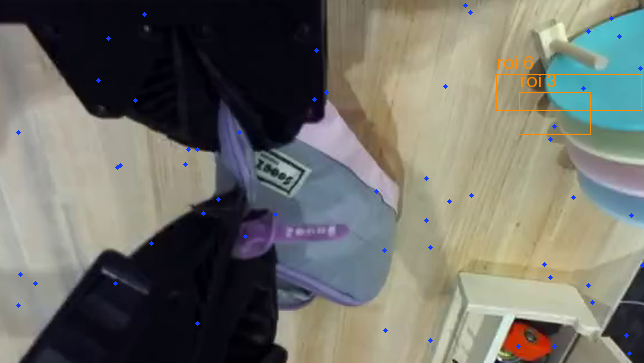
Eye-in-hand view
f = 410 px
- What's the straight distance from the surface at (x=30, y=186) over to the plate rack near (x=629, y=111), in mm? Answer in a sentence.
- The Euclidean distance from the surface at (x=30, y=186) to the plate rack near (x=629, y=111) measures 469 millimeters.
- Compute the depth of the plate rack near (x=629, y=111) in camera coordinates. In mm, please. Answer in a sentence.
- The picture puts the plate rack near (x=629, y=111) at a depth of 209 millimeters.
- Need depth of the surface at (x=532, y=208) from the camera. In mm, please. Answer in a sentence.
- The picture puts the surface at (x=532, y=208) at a depth of 353 millimeters.
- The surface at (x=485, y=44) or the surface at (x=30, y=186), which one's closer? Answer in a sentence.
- Of the surface at (x=30, y=186) and the surface at (x=485, y=44), nearest the camera position is the surface at (x=485, y=44).
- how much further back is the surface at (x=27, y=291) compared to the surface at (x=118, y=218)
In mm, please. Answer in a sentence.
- The depth offset of the surface at (x=27, y=291) relative to the surface at (x=118, y=218) is 63 millimeters.
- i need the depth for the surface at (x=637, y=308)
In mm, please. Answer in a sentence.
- The camera sees the surface at (x=637, y=308) at a depth of 1464 millimeters.
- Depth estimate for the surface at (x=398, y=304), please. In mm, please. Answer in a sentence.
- The estimated depth of the surface at (x=398, y=304) from the camera is 422 millimeters.
